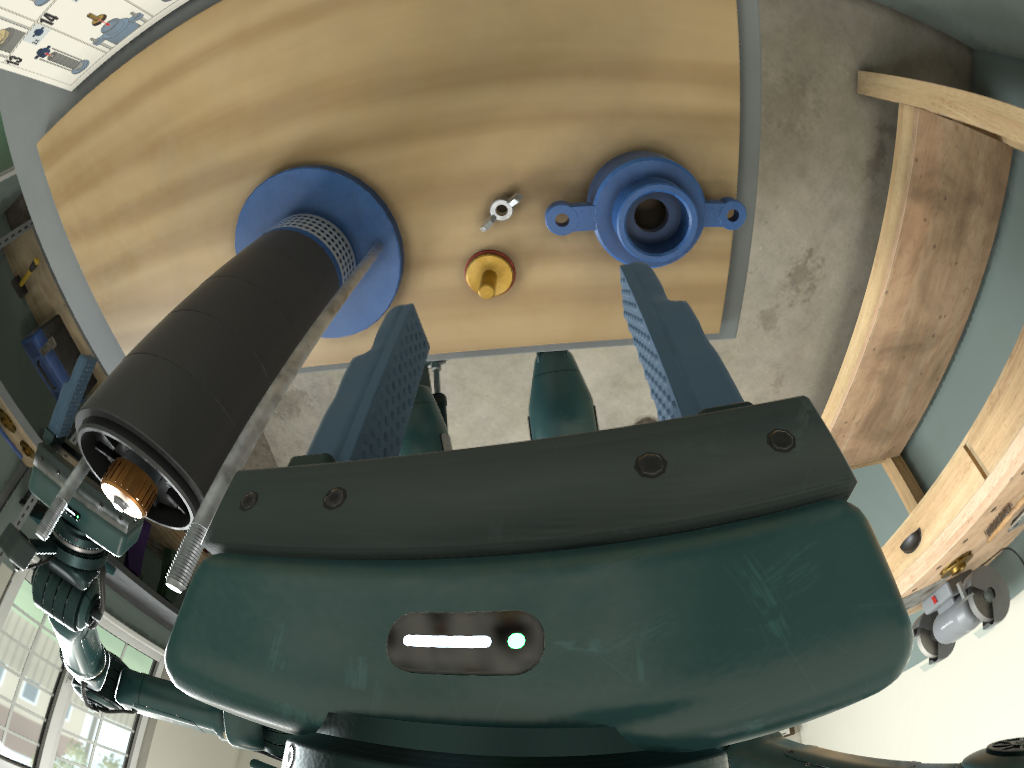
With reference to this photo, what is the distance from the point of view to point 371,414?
107 millimetres

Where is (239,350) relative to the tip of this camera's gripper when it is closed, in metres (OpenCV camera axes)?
(-0.131, 0.011, 0.027)

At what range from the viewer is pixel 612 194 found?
256mm

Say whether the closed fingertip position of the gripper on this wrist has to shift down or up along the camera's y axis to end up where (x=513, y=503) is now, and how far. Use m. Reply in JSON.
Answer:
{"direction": "down", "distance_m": 0.044}

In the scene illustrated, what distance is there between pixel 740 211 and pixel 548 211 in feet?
0.440

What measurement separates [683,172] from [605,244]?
0.239ft

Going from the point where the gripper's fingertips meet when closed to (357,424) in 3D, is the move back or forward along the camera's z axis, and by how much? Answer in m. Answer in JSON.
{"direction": "back", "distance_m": 0.048}

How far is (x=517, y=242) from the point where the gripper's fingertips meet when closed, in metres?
0.179

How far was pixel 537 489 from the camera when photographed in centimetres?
6.0

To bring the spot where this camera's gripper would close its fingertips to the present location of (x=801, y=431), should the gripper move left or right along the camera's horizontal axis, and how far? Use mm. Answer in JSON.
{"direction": "right", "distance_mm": 41}

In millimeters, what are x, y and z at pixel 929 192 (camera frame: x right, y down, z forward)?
(1083, -497, 677)

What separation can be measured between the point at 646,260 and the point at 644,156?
0.226ft

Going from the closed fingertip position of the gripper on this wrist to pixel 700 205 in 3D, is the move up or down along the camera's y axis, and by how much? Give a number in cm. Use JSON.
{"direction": "up", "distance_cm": 9.2}

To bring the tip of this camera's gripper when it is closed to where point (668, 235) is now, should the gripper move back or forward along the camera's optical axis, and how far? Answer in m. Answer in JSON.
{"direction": "forward", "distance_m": 0.121}

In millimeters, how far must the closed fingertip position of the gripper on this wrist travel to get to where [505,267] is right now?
177

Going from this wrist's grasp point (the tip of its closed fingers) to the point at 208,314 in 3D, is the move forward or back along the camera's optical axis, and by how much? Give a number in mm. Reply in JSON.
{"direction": "forward", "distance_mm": 22}

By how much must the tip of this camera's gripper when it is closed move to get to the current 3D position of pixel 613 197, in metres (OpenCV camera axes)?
(0.063, -0.093, 0.107)

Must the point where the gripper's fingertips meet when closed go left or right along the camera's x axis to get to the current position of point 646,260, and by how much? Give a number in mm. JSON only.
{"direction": "right", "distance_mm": 85}

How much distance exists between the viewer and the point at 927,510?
2.330ft

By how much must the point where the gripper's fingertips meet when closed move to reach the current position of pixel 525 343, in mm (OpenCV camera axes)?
(9, -7, 218)
